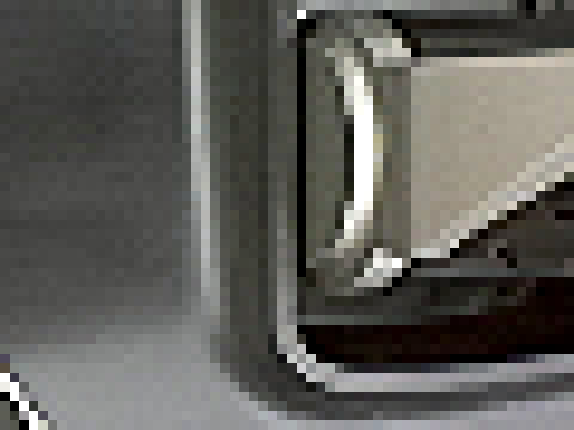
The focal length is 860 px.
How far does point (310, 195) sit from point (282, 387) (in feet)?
0.320

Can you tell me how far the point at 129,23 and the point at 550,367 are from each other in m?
0.266

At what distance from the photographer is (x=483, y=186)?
324 mm

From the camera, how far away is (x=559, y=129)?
0.304m

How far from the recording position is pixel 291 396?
420 mm

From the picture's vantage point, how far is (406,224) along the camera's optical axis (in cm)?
34.5

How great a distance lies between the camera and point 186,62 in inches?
15.79

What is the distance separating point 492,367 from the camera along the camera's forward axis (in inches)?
17.29

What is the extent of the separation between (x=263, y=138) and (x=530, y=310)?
0.700 feet

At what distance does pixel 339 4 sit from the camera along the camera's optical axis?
1.526 ft

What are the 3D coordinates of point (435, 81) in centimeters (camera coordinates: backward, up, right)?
(-33.8, 5.1, 5.5)

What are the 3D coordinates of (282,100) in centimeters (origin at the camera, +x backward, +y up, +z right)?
(-38.2, 5.1, -0.3)

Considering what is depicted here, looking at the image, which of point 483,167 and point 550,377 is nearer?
point 483,167

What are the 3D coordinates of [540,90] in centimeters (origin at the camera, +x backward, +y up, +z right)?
(-30.9, 4.3, 8.5)

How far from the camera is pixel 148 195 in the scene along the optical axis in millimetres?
393

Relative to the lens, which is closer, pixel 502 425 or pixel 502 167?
pixel 502 167

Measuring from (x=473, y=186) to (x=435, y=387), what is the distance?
0.138 m

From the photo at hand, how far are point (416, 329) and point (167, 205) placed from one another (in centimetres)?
16.2

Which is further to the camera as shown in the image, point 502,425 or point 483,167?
point 502,425

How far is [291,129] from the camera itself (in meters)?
0.385

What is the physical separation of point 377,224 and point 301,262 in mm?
51
